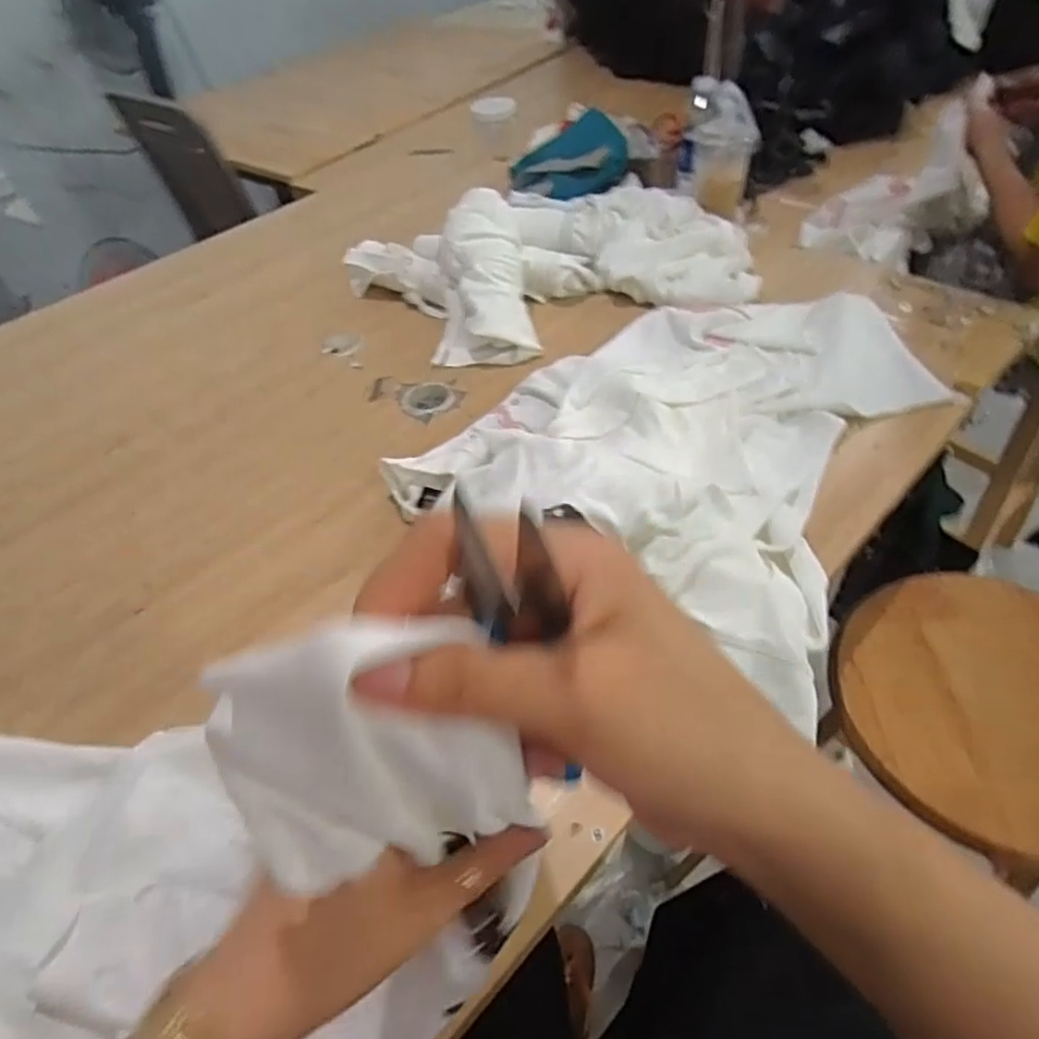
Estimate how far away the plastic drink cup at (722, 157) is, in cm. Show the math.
Opposite edges: (729, 80), (715, 215)
Actual span ≈ 22.0 cm
Apparent span = √((729 - 715)² + (215 - 80)²) = 136 px
Focal length ≈ 670 px
Distance = focal length · actual span / apparent span = 670 · 22.0 / 136 = 108.4 cm
